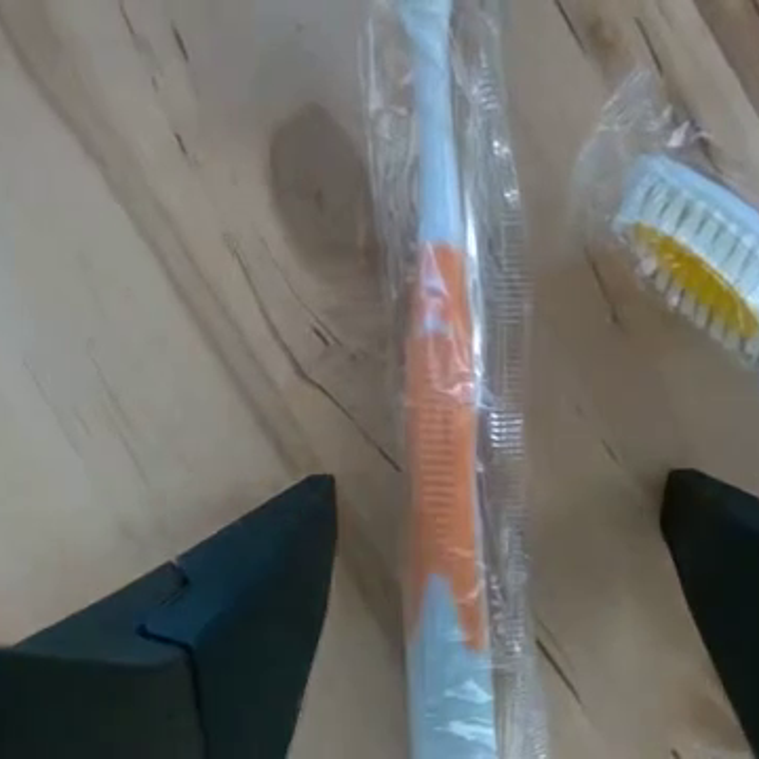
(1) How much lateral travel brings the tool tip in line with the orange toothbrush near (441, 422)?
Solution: Should be 1.2 cm to the left.
